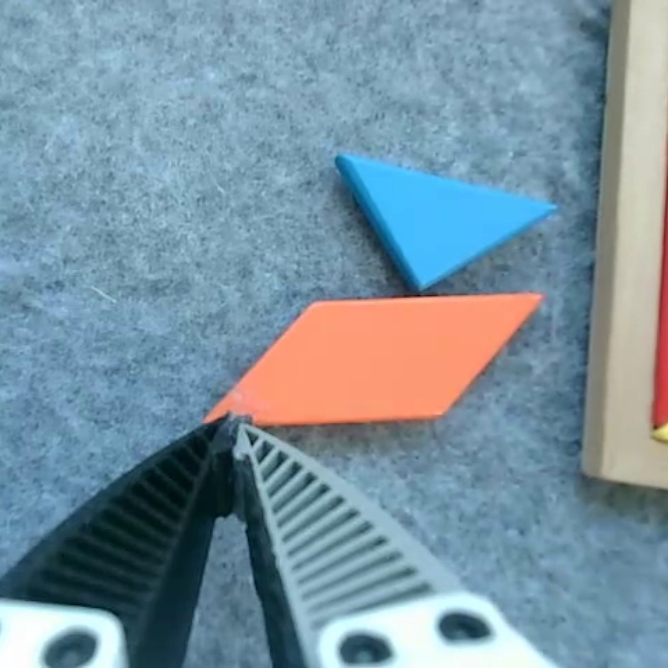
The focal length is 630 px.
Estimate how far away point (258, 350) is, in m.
0.14
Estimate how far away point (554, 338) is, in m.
0.14
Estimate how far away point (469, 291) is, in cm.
13.8
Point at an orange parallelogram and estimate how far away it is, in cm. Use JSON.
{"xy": [359, 361], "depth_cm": 12.7}
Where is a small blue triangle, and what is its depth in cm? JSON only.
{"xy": [436, 223], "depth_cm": 13.0}
